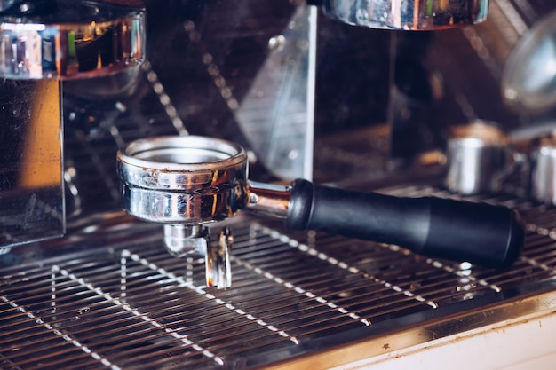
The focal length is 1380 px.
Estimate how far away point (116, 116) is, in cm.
75.5
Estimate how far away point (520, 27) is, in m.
0.94
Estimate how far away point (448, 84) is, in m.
0.92
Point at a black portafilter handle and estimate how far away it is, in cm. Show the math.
Position in the image: (412, 224)
Edges: (289, 204), (522, 241)
Size in pixels = sqrt((522 - 289)^2 + (241 - 204)^2) = 236 px
True size ≈ 12.3 cm
Depth = focal length * true size / size in pixels = 1380 * 12.3 / 236 = 71.9 cm
